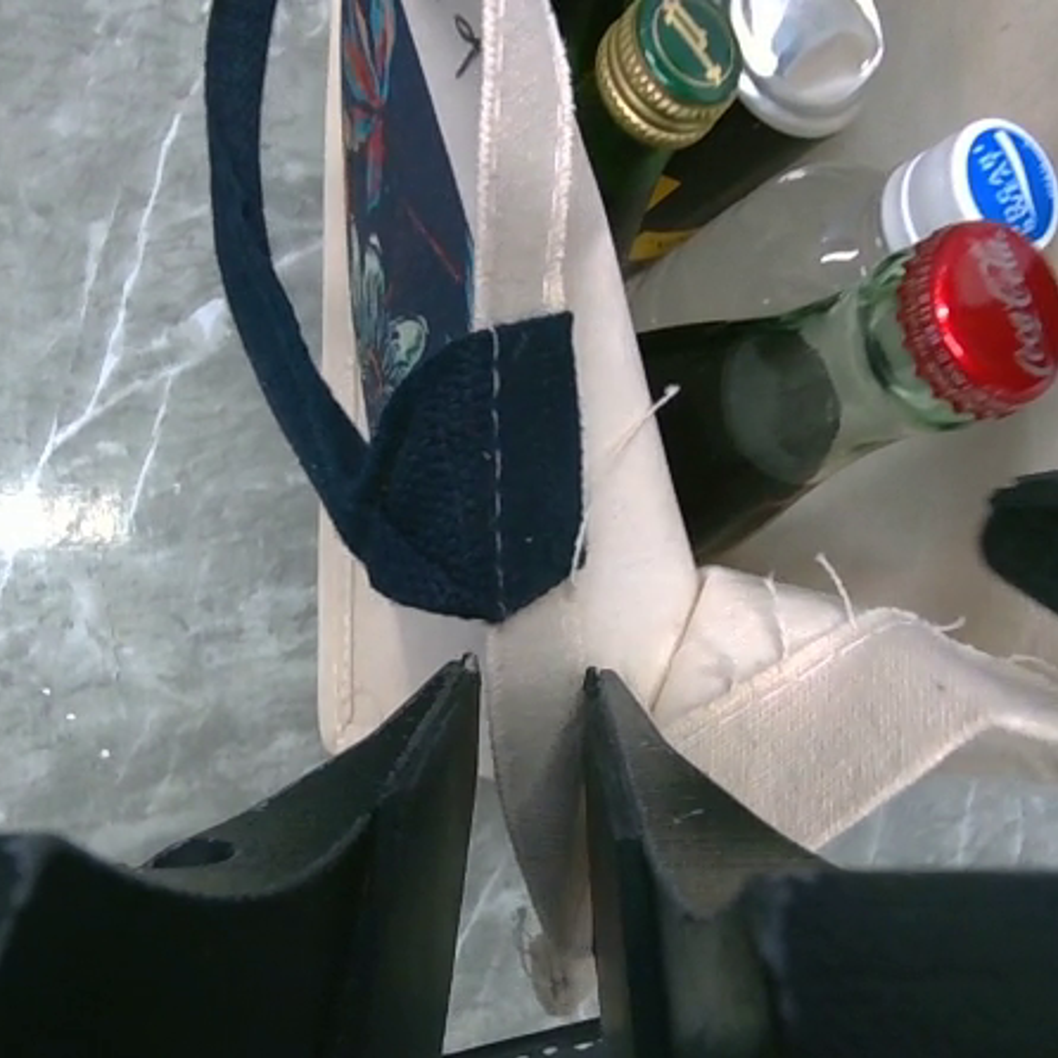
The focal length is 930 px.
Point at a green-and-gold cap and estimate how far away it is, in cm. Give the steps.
Position in the image: (667, 60)
Edges: (596, 74), (738, 74)
Span in the image = 738 − 596 = 142 px
Actual span ≈ 2.9 cm
Depth = focal length × actual span ÷ span in the image = 930 × 2.9 ÷ 142 = 19.0 cm
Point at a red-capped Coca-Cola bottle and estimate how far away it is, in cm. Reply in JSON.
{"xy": [945, 342], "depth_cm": 12.5}
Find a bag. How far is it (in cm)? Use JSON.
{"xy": [477, 440], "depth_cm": 11.7}
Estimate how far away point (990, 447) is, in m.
0.22
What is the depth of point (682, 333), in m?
0.19
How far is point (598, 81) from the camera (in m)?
0.19
